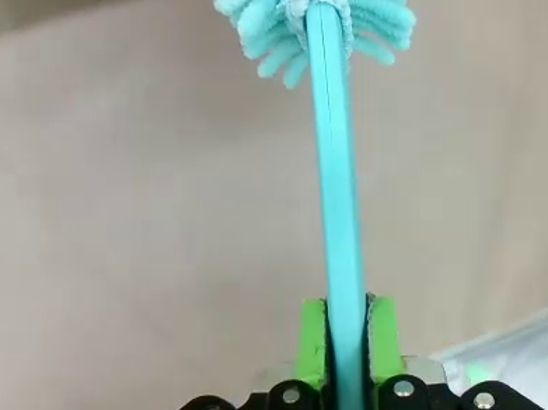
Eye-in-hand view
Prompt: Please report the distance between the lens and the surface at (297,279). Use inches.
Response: Around 18.6 inches.

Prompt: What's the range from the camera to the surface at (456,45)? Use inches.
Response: Around 19.1 inches.

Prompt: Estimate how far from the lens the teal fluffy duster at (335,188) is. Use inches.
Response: Around 5.1 inches.

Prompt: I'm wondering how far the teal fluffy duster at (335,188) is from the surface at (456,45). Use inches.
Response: Around 16.9 inches.

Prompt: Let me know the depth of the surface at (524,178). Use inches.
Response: Around 19.6 inches.

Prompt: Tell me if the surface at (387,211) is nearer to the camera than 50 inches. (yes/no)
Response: Yes.

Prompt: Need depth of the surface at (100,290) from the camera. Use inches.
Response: Around 17.8 inches.

